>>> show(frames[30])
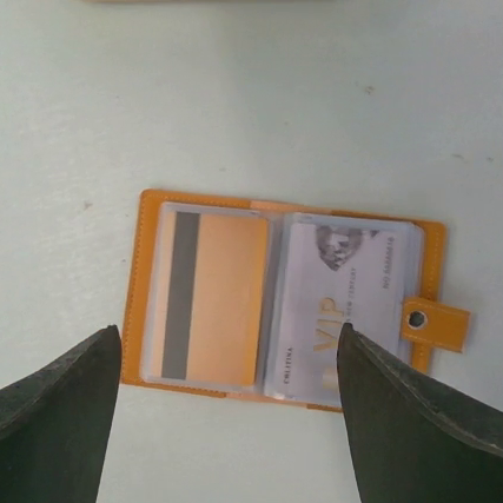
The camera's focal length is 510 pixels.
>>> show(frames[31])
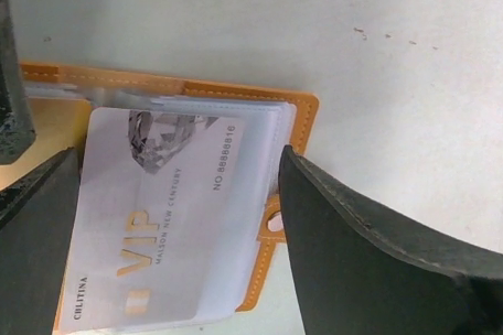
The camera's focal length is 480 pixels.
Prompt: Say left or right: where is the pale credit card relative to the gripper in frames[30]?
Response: right

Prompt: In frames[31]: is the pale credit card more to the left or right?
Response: left

